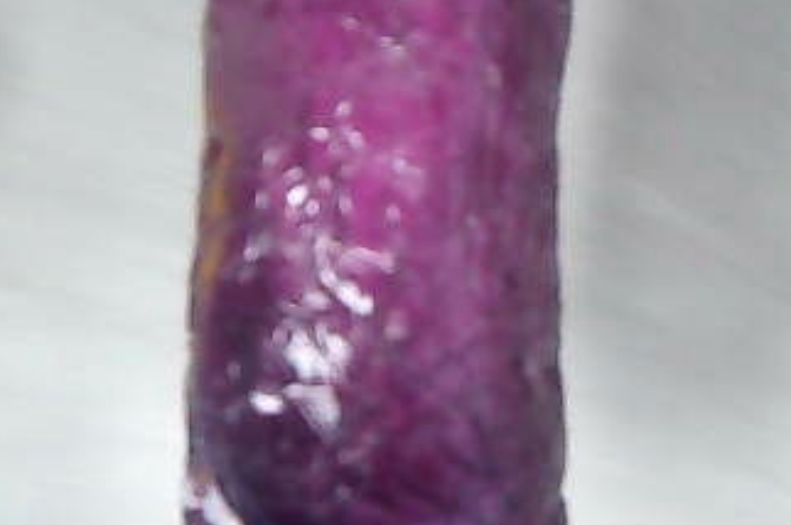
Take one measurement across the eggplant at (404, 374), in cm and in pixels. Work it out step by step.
Real span ≈ 3.4 cm
Endpoints: (190, 369), (561, 378)
Apparent span = √((561 − 190)² + (378 − 369)²) = 371 px
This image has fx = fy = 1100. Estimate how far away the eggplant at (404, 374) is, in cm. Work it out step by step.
Distance = focal length × real span / apparent span = 1100 × 3.4 / 371 = 10.1 cm
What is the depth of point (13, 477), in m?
0.244
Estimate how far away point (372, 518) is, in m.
0.097
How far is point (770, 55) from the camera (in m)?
0.196
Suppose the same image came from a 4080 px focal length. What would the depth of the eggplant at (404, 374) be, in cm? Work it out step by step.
Distance = focal length × real span / apparent span = 4080 × 3.4 / 371 = 37.4 cm
